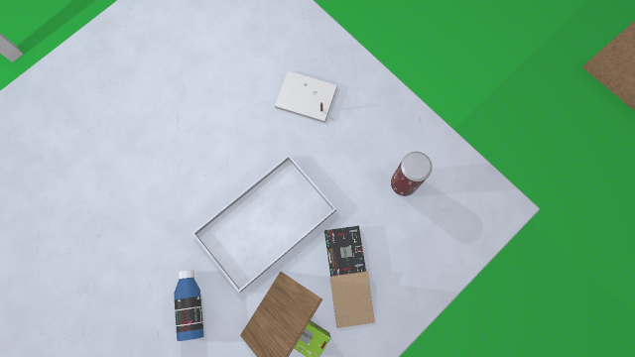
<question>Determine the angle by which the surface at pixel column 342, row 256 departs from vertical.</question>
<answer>approx. 90°</answer>
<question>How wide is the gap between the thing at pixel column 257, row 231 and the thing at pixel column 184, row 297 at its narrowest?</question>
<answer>approx. 1.5 inches</answer>
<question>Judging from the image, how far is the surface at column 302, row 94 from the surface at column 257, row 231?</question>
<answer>approx. 11.5 inches</answer>
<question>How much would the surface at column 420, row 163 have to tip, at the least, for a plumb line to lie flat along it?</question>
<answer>approx. 90°</answer>
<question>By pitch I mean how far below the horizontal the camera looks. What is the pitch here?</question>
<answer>approx. 76°</answer>
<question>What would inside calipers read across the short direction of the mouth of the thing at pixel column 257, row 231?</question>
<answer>approx. 5.4 inches</answer>
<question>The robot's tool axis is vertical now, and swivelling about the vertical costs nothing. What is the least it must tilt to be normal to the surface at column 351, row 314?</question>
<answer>approx. 14°</answer>
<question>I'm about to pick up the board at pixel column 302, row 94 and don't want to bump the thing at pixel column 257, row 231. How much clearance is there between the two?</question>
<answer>approx. 3.6 inches</answer>
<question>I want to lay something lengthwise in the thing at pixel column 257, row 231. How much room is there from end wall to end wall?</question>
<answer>approx. 9.1 inches</answer>
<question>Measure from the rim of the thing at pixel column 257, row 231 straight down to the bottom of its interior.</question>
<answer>approx. 0.6 inches</answer>
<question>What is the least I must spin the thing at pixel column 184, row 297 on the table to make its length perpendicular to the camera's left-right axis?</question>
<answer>approx. 6°</answer>
